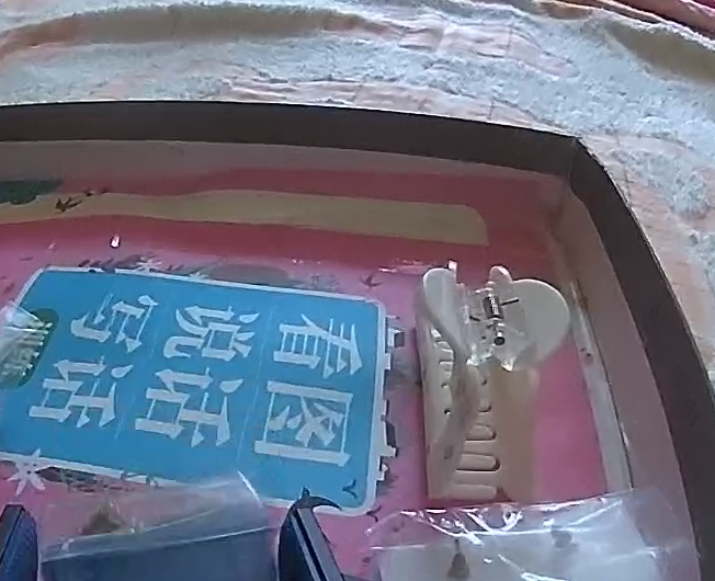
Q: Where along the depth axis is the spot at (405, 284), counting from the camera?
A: 0.236 meters
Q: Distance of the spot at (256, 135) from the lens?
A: 0.270 meters
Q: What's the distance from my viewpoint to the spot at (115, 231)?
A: 0.245 meters
